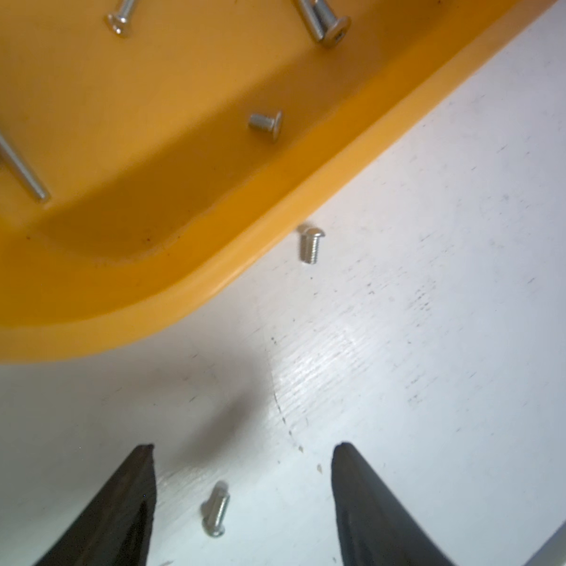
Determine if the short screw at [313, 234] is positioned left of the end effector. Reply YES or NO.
NO.
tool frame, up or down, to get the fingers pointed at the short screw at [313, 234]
up
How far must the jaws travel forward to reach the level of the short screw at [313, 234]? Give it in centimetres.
5.9
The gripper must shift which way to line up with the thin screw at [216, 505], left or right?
left
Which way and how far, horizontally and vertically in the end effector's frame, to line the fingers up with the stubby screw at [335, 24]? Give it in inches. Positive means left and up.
[-1.4, 4.6]
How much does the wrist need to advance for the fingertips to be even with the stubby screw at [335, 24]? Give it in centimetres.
9.3
